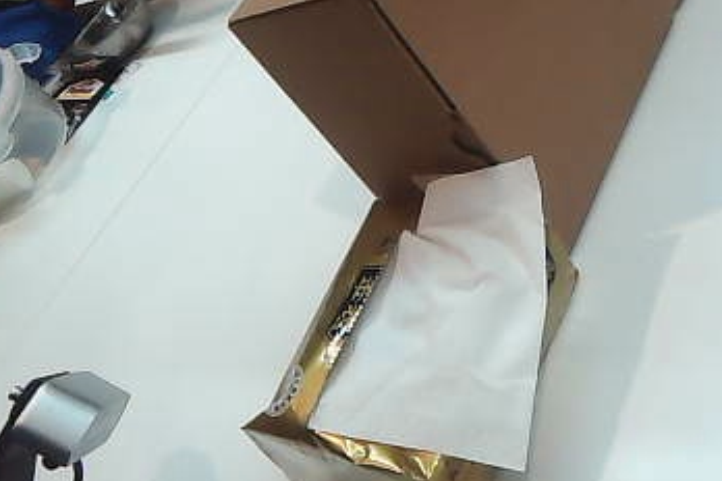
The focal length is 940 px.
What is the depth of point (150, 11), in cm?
103.5
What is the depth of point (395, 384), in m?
0.375
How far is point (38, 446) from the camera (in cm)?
32.9
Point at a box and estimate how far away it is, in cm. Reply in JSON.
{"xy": [465, 11], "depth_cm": 39.4}
